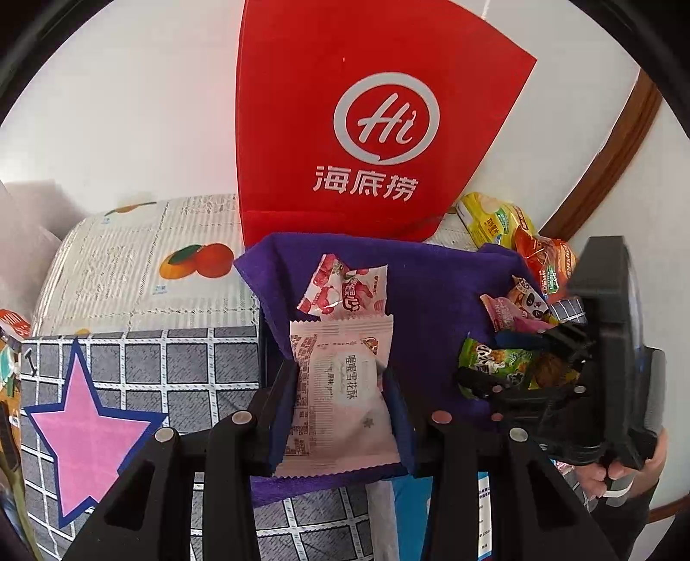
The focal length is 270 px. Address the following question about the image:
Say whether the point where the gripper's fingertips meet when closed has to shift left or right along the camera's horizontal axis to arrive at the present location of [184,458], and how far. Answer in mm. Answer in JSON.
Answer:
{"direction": "left", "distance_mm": 47}

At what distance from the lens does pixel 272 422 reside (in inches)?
2.88

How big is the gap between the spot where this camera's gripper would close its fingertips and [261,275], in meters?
0.114

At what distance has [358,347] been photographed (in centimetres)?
11.3

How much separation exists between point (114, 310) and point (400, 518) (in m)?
0.290

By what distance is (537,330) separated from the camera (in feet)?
0.703

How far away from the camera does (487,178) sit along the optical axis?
1.236ft

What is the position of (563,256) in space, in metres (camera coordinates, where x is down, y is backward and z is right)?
(-0.071, -0.317, 0.366)

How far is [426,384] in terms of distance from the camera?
218 mm

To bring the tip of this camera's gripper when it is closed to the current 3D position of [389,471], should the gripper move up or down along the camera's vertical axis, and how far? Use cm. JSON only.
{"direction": "down", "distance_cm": 7.4}

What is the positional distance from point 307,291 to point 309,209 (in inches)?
3.09

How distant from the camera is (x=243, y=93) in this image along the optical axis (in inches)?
5.08

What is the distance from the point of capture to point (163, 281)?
0.734 feet

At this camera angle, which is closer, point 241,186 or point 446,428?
point 446,428

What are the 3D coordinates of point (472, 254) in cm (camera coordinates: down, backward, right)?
(-5.5, -29.2, 16.0)

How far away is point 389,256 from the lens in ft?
0.874

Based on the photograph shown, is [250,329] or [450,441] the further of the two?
[250,329]

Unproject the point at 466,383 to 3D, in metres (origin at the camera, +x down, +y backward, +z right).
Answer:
(0.068, -0.191, 0.101)

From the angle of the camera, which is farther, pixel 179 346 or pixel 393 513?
pixel 179 346

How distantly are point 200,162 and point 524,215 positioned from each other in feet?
1.688

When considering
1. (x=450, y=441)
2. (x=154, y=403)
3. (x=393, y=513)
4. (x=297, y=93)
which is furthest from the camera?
(x=154, y=403)

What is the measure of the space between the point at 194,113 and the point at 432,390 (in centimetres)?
37.6

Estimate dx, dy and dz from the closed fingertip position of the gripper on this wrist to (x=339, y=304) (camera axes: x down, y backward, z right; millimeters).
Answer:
(-31, -92, -2)

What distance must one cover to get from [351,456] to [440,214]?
0.268 metres

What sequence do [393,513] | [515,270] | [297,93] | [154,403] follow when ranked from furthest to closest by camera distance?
[515,270], [154,403], [297,93], [393,513]

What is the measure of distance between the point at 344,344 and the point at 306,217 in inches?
6.68

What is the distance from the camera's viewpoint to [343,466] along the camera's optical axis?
83mm
